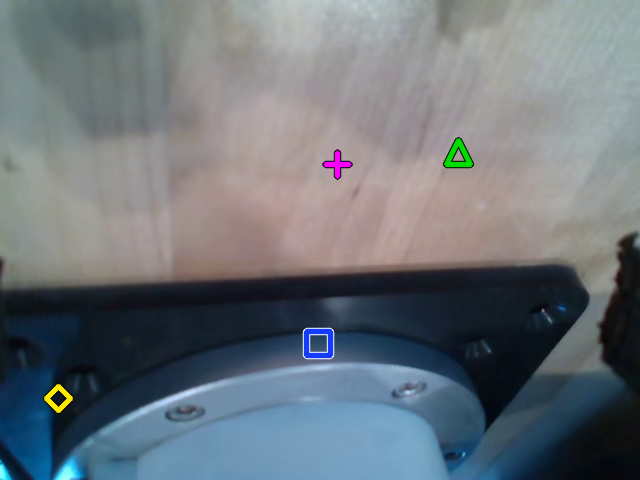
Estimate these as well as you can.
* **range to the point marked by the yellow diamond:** 14.0 cm
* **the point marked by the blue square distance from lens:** 13.4 cm
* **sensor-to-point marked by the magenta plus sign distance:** 11.1 cm
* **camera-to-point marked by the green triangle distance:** 11.5 cm
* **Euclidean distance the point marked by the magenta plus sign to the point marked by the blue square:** 4.3 cm
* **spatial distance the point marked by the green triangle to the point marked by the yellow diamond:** 10.4 cm
